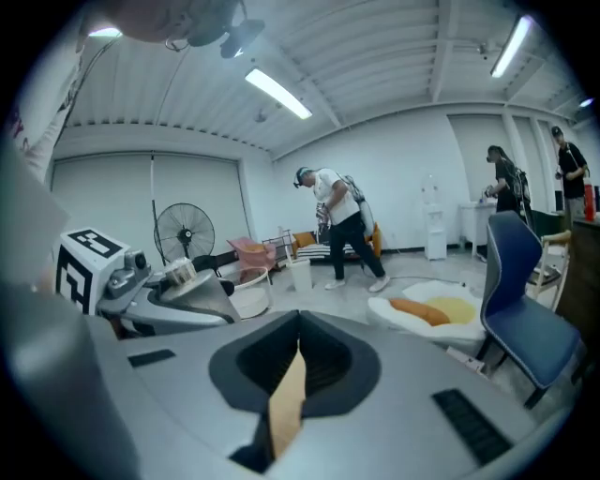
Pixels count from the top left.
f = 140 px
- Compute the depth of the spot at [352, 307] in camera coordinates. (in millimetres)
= 1320
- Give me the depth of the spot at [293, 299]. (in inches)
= 67.7
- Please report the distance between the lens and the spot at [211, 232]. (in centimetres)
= 176.5
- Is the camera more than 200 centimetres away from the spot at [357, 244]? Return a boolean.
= False
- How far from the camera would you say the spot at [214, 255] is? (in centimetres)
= 246.2
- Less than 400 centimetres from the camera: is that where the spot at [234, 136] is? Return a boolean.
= True
